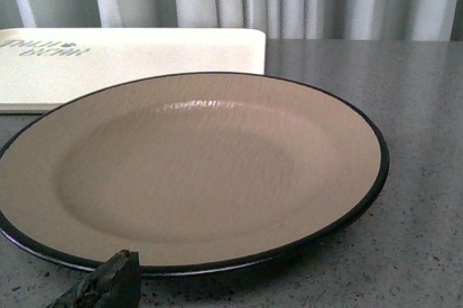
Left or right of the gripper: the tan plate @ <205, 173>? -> Looks like left.
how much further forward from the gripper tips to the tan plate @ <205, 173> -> Roughly 0.176m.
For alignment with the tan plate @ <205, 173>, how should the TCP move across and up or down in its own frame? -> It's 0.054m to the left and 0.083m down.
